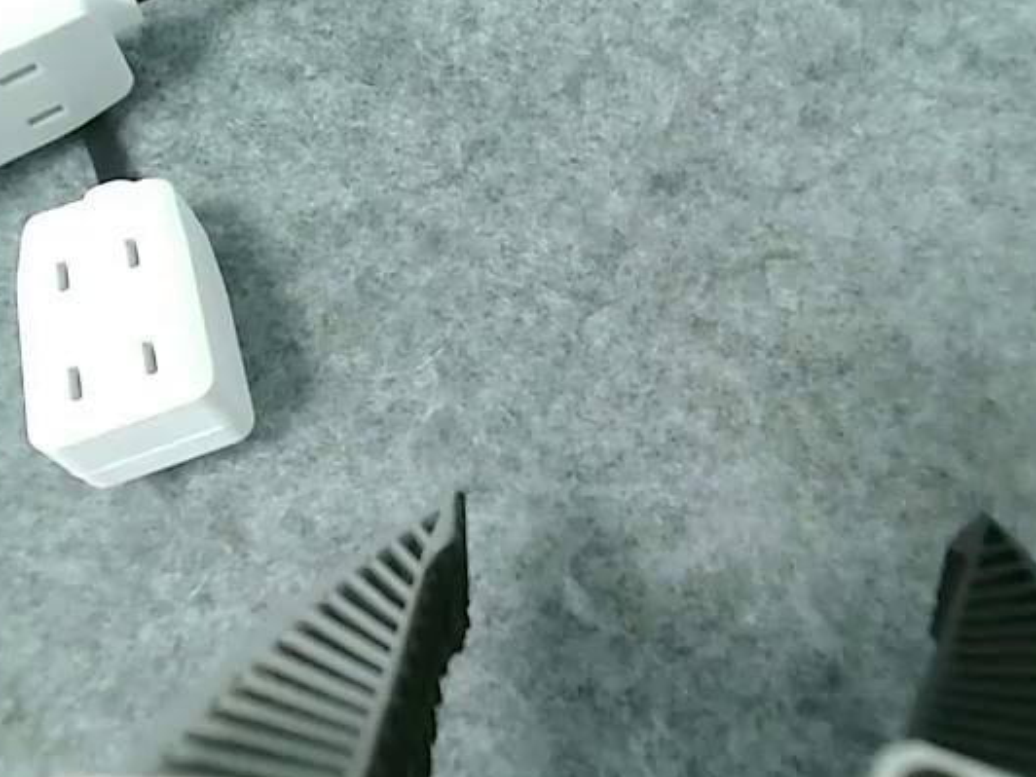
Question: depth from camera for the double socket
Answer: About 5.6 inches.

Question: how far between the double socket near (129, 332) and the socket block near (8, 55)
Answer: approx 2.1 inches

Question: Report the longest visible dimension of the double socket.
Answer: Around 1.9 inches, longest side.

